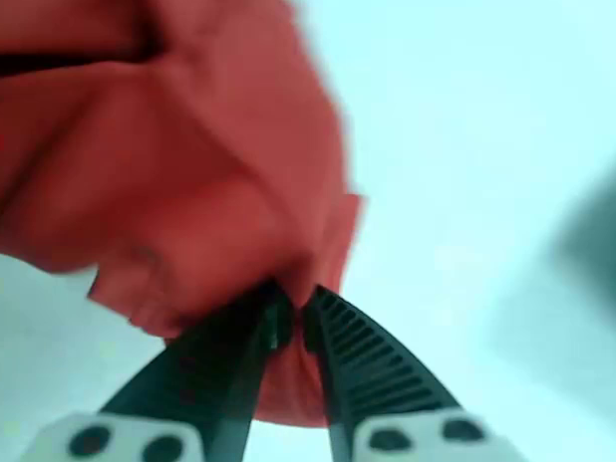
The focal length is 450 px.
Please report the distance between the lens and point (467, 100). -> around 137 millimeters
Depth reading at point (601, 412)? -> around 169 millimeters
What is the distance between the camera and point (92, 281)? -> around 149 millimeters
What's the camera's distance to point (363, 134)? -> around 139 millimeters
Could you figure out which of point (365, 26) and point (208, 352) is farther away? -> point (365, 26)
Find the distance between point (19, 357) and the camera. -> around 157 millimeters
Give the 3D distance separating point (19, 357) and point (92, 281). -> around 40 millimeters
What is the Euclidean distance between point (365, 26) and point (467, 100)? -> around 38 millimeters
